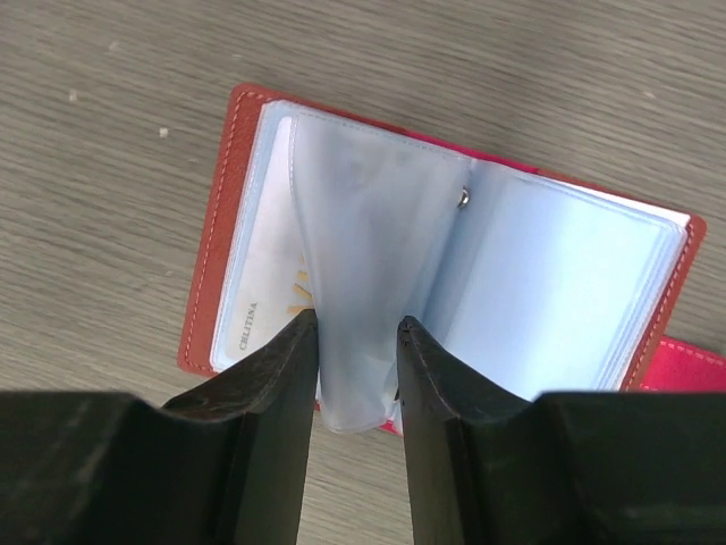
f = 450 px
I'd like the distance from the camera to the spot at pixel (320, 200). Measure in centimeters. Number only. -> 14.0
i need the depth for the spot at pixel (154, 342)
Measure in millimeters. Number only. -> 168
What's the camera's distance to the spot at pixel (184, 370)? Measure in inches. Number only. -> 6.6
